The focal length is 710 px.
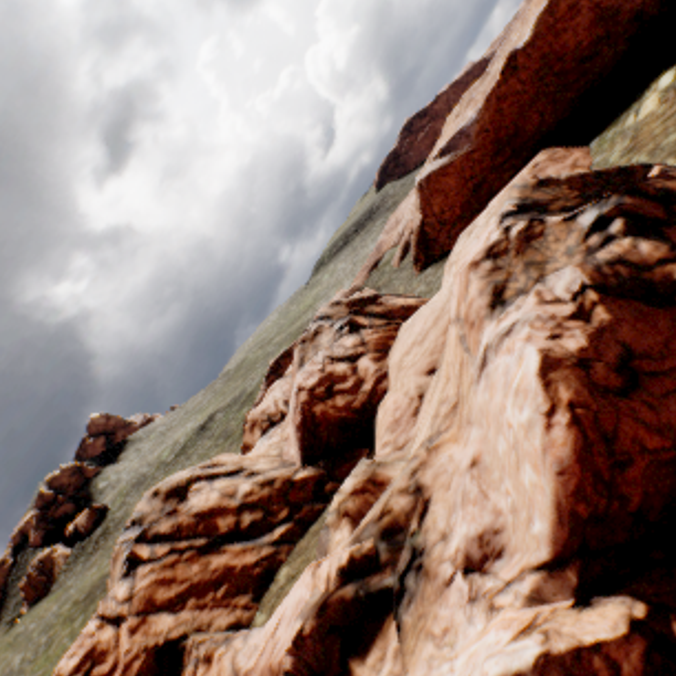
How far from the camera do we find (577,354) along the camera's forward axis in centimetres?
1611

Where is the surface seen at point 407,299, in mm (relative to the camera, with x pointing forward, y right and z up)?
(46859, 4634, 2733)

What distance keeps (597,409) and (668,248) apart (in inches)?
225

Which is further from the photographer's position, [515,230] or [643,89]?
[643,89]

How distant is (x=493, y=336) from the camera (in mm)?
19889

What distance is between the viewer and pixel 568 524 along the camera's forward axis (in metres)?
15.3

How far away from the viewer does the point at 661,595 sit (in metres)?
13.9

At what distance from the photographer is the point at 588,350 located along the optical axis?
16.2m

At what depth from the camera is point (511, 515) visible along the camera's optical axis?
18051mm

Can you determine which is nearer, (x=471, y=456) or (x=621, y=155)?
(x=471, y=456)

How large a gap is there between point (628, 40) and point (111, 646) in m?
51.8

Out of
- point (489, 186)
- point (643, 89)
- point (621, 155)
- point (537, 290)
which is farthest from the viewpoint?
point (489, 186)

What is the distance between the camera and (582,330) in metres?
17.0

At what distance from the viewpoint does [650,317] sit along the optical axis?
16953 millimetres

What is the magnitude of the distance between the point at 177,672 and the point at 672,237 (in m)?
27.2

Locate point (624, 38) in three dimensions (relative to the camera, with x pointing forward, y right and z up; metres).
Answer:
(51.17, 21.15, 22.25)

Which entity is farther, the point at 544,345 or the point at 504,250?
the point at 504,250

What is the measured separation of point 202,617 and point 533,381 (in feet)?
77.3

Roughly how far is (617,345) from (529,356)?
6.71 feet

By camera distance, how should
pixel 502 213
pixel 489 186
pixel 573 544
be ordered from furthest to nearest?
1. pixel 489 186
2. pixel 502 213
3. pixel 573 544

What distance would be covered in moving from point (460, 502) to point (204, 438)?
187 ft

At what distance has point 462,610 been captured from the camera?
59.6 ft

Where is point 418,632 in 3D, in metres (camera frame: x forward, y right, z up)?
(20.12, 2.22, -8.03)
